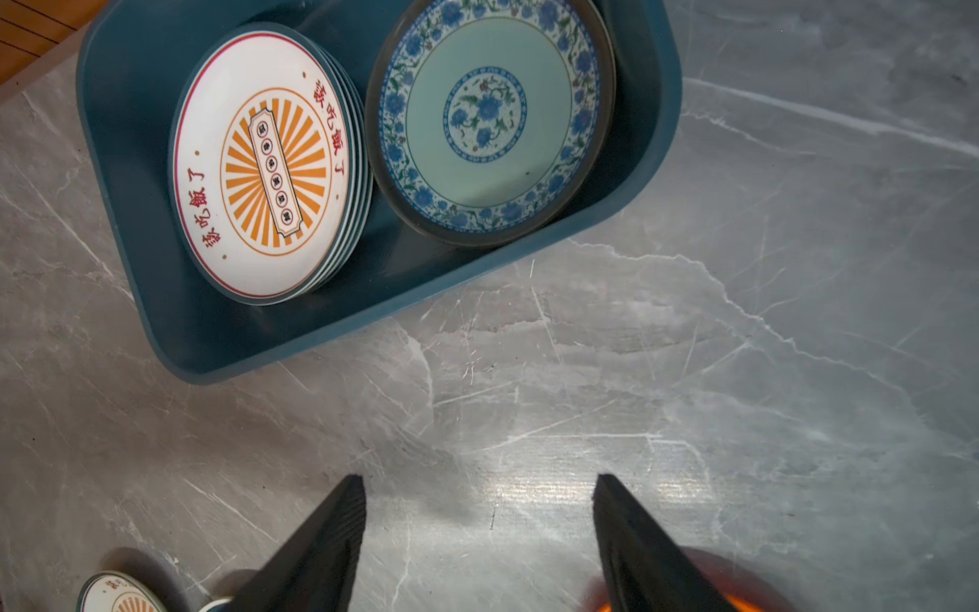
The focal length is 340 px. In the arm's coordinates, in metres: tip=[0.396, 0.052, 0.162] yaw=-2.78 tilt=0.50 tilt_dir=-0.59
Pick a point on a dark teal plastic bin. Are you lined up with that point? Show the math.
Dark teal plastic bin: pixel (133, 106)
Spot straight below the gripper: (541, 359)
Error right in the image: about -0.306 m
Error up in the image: about 0.178 m
Image right, in the arm's axes = (cos(yaw), sin(yaw)) = (cos(-2.78), sin(-2.78)) = (-0.935, -0.354)
Image up, in the arm's axes = (-sin(yaw), cos(yaw)) = (0.354, -0.935)
Move = error right * image right + error up * image up = -0.306 * (-0.935, -0.354) + 0.178 * (0.354, -0.935) = (0.349, -0.058) m
New position = tip + move = (0.396, 0.052) + (0.349, -0.058) = (0.745, -0.006) m
Distance to move = sqrt(0.349^2 + (-0.058)^2) = 0.354 m
Lined up (within 0.02 m)? 0.354 >= 0.02, so no
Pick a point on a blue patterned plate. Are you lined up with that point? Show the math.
Blue patterned plate: pixel (487, 116)
Spot straight below the gripper: (541, 359)
Error right in the image: about -0.031 m
Error up in the image: about 0.147 m
Image right, in the arm's axes = (cos(yaw), sin(yaw)) = (cos(-2.78), sin(-2.78)) = (-0.935, -0.354)
Image up, in the arm's axes = (-sin(yaw), cos(yaw)) = (0.354, -0.935)
Move = error right * image right + error up * image up = -0.031 * (-0.935, -0.354) + 0.147 * (0.354, -0.935) = (0.081, -0.126) m
New position = tip + move = (0.396, 0.052) + (0.081, -0.126) = (0.477, -0.074) m
Distance to move = sqrt(0.081^2 + (-0.126)^2) = 0.150 m
Lined up (within 0.02 m)? 0.150 >= 0.02, so no
